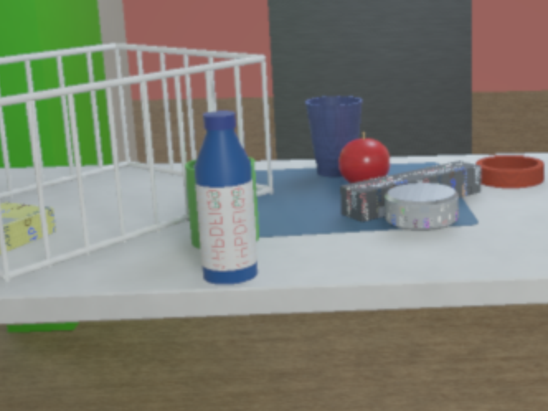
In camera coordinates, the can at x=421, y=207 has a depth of 1.05 metres.
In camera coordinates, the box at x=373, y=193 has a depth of 1.11 metres.
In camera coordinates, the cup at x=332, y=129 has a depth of 1.29 metres.
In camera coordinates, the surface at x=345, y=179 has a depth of 1.25 metres.
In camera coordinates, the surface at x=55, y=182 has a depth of 1.35 metres.
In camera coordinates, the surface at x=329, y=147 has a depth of 1.30 metres.
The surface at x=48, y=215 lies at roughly 1.13 metres from the camera.
